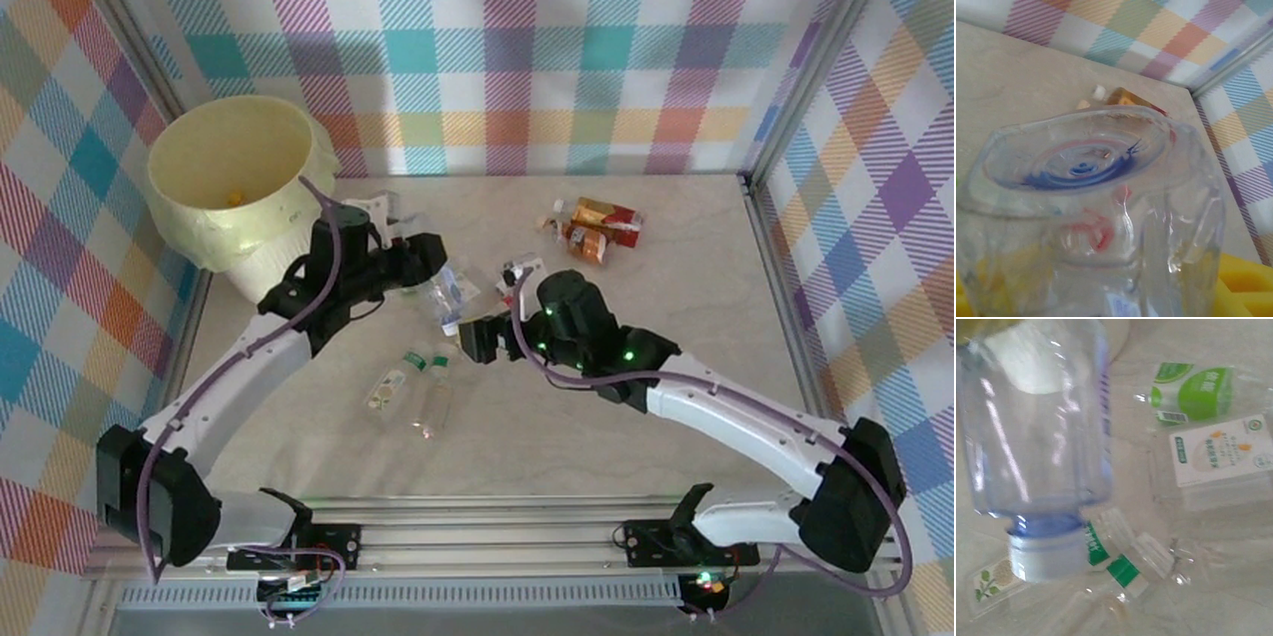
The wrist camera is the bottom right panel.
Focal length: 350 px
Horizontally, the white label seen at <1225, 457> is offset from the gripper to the right.
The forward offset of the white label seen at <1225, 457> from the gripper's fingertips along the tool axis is 21 centimetres.
